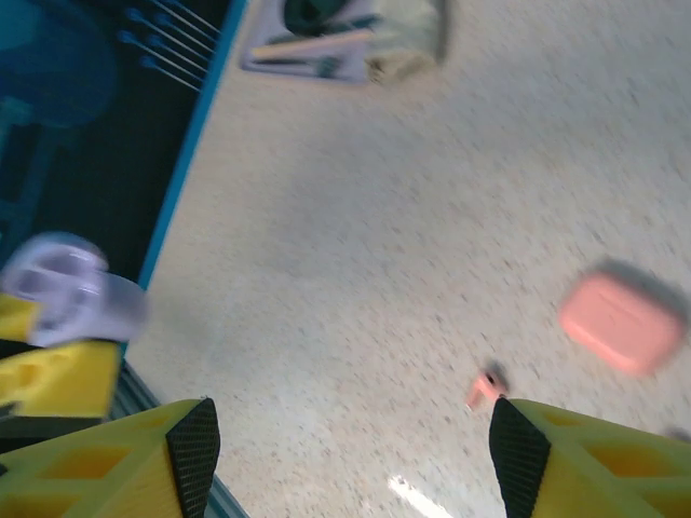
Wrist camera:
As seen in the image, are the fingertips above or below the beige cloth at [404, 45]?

The fingertips appear below the beige cloth at [404, 45] in the image.

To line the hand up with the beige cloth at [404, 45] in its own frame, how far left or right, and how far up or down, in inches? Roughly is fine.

The gripper should go 2 in to the right and 3 in up.

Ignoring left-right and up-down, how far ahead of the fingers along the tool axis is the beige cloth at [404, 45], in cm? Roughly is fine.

About 35 cm.

